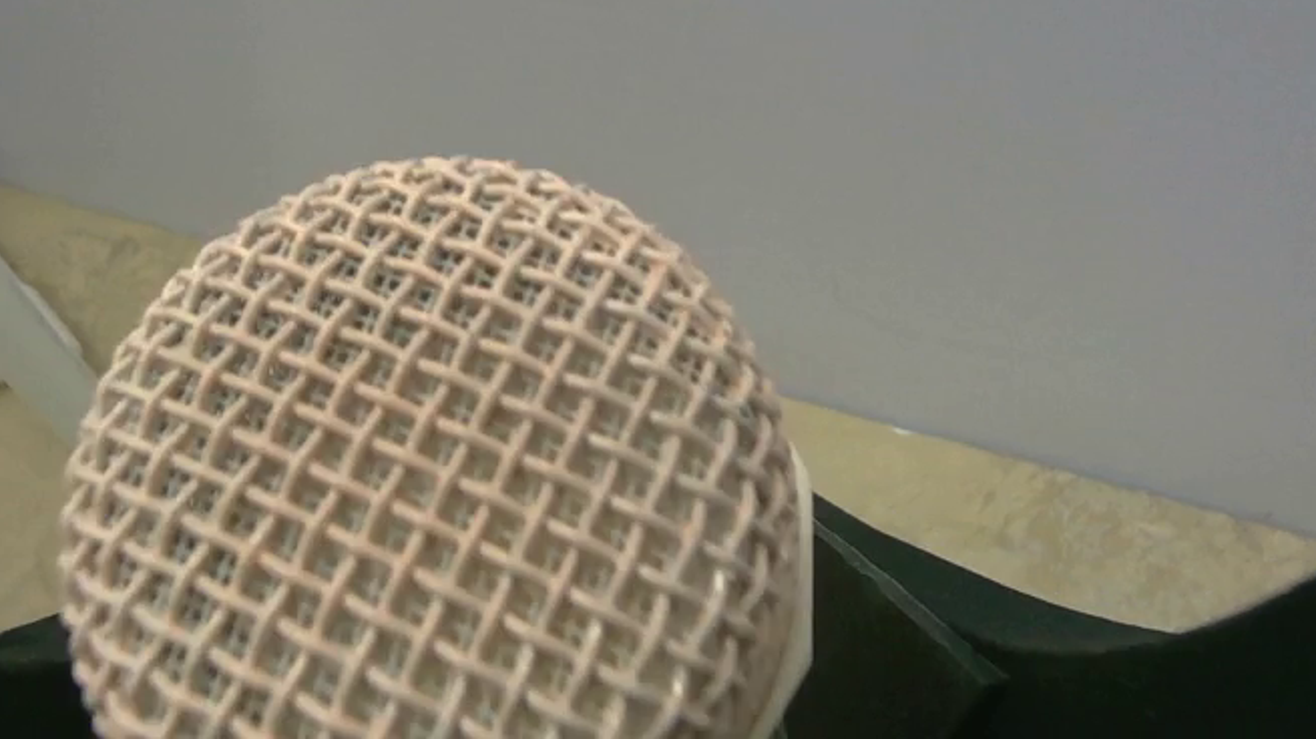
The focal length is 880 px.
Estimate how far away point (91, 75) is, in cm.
54.7
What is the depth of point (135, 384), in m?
0.080
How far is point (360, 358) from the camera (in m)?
0.080
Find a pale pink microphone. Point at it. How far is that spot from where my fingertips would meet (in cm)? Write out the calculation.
Where the fingertips would meet: pixel (556, 483), depth: about 14.6 cm
Pale pink microphone: pixel (439, 507), depth: about 7.4 cm
Forward = object depth - fingertip depth = 7.4 - 14.6 = -7.2 cm
Right of the fingertips: about -0.9 cm
Down from the fingertips: about -1.6 cm
Straight-line distance = sqrt(forward^2 + right^2 + down^2) = sqrt((-7.2)^2 + (-0.9)^2 + (-1.6)^2) = 7.4 cm
